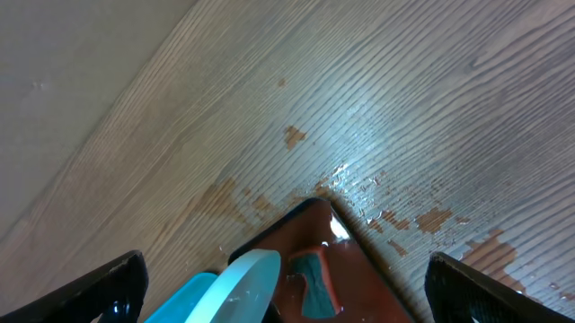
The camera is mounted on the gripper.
- the surface at column 319, row 73 depth (from camera) (millimetres): 418
- the surface at column 215, row 119 distance to camera (millimetres): 481
- more distant of the surface at column 336, row 297 / the surface at column 429, row 279: surface at column 336, row 297
- camera depth of the surface at column 415, row 170 (millimetres): 375
